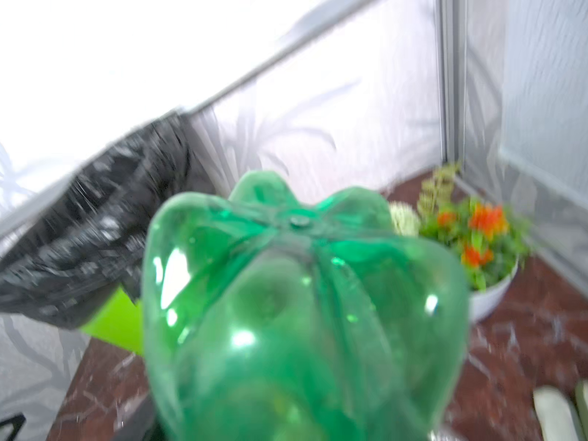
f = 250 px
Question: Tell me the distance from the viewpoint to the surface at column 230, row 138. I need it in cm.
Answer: It's roughly 54.5 cm from the lens.

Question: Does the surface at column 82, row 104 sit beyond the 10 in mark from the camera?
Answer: yep

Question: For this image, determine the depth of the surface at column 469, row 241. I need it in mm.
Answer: The depth is 308 mm.

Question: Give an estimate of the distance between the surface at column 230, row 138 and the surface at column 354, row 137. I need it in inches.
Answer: My estimate is 11.3 in.

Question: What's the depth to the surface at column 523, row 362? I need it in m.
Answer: It's 0.356 m away.

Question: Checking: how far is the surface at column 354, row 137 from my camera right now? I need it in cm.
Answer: The surface at column 354, row 137 sits about 59.6 cm away.

